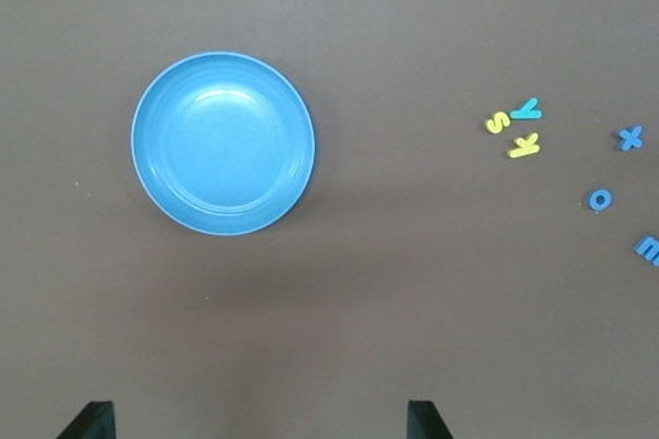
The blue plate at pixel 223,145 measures eight inches across.
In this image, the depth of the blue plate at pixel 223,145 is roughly twenty-two inches.
